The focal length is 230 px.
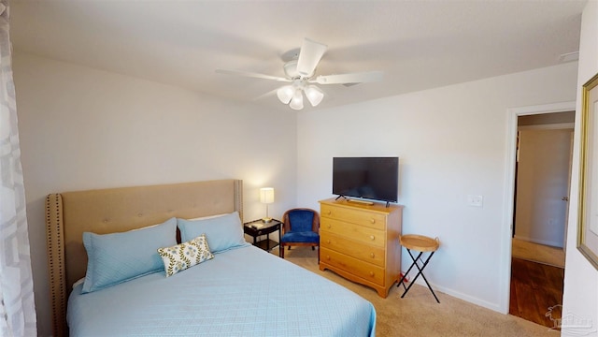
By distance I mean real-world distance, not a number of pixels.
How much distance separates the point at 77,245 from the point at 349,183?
2946 millimetres

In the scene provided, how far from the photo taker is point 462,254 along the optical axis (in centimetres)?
254

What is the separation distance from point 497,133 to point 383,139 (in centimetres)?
117

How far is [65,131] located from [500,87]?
4101 mm

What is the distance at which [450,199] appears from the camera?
2.61m

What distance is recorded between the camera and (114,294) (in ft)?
5.44

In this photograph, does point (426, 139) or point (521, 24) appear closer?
point (521, 24)

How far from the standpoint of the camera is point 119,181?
7.30ft

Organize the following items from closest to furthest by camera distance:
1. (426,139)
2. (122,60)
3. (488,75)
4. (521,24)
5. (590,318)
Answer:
1. (590,318)
2. (521,24)
3. (122,60)
4. (488,75)
5. (426,139)

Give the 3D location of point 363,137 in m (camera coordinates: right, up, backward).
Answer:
(0.93, 0.46, -3.28)

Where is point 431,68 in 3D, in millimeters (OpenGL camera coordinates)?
(1210, 911, -2061)

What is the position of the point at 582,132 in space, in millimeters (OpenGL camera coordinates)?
(1414, 179, -1123)

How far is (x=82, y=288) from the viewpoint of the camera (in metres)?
1.71

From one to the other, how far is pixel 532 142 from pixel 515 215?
138 centimetres

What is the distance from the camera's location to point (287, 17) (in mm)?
1298

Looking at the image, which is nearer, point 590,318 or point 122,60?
point 590,318

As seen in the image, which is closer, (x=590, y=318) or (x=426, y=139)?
(x=590, y=318)

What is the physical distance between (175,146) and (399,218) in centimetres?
287

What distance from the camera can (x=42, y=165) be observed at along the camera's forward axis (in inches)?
72.8

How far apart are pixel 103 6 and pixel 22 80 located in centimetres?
125

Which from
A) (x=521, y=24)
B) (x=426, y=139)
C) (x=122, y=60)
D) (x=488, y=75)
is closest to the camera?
(x=521, y=24)

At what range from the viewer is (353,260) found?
2854 millimetres

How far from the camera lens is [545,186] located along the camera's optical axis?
396 centimetres
